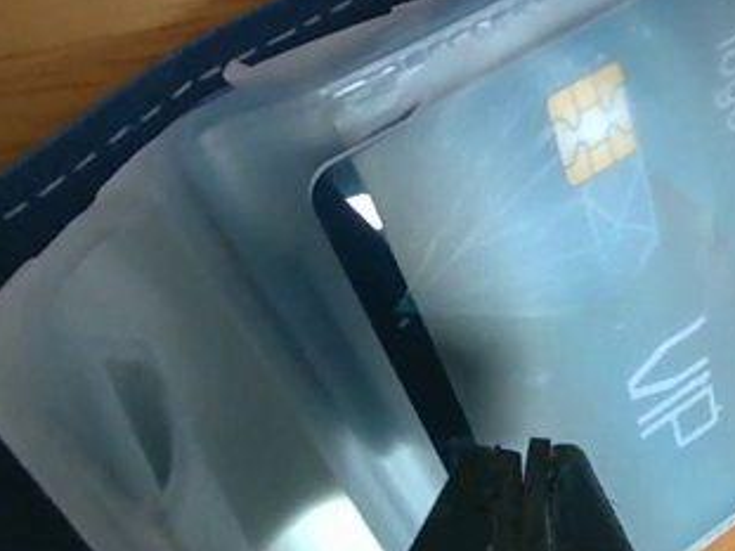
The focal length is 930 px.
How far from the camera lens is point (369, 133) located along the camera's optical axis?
0.252 feet

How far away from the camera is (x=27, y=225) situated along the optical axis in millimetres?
77

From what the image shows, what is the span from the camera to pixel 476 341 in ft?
0.308

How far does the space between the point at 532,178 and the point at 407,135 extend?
1.4 cm

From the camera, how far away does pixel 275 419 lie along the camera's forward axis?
9.0cm

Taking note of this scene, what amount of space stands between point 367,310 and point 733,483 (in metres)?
0.071

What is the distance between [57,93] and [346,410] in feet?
0.128

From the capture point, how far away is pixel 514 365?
9.8 centimetres

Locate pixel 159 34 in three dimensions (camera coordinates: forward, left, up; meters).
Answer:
(0.077, 0.017, 0.020)

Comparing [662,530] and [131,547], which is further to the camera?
[662,530]

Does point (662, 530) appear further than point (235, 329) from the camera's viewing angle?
Yes

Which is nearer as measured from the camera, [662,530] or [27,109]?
[27,109]

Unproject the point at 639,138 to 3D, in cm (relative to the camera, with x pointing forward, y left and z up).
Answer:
(8.8, -2.7, 1.3)

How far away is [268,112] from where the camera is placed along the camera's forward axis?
0.074m

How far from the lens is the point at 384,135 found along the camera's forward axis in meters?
0.077

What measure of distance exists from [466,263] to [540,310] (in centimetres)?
1.2

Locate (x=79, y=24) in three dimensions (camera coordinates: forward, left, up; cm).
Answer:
(7.4, 2.2, 2.0)

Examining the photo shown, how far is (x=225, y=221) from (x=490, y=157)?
0.078 ft

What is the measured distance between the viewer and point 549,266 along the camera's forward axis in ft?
0.302

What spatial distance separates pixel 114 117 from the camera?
7.6 centimetres
